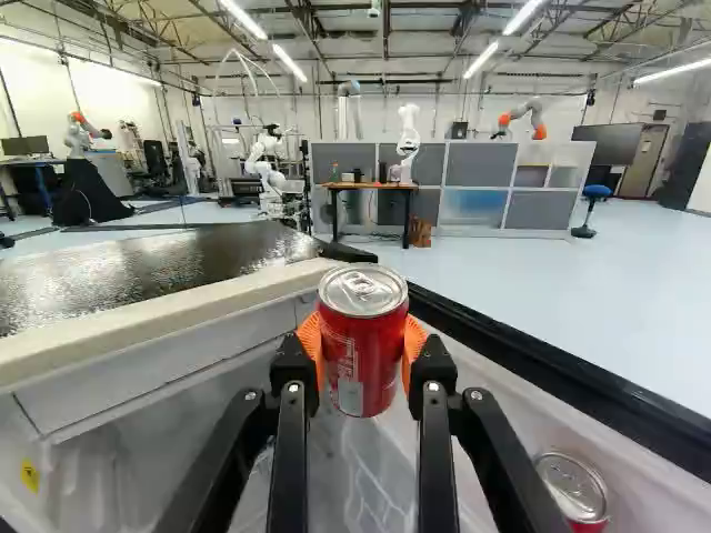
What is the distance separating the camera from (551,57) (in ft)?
22.059

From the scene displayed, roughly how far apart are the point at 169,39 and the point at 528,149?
895.1 cm

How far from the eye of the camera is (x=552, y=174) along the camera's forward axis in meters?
3.334

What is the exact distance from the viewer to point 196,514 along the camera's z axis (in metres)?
0.079

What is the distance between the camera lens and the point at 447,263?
274.0 centimetres

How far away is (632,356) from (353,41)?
889.9 cm

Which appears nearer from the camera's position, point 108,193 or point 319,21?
point 108,193

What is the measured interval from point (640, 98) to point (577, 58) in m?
2.131

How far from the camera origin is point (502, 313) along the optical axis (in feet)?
6.041

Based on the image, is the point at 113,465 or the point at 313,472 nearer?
the point at 113,465

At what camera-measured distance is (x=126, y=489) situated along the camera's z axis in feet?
1.031

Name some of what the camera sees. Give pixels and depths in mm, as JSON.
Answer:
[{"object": "red can", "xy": [363, 372], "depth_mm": 174}]

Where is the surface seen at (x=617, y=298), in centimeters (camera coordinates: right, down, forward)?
(198.3, 14.6, 206.7)

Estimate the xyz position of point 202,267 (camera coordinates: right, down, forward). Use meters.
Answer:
(-0.239, -0.018, 0.391)

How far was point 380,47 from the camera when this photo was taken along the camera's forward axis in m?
6.973

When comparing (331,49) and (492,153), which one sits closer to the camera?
(492,153)

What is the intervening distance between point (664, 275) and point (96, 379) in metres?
3.872

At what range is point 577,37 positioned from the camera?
21.211 feet
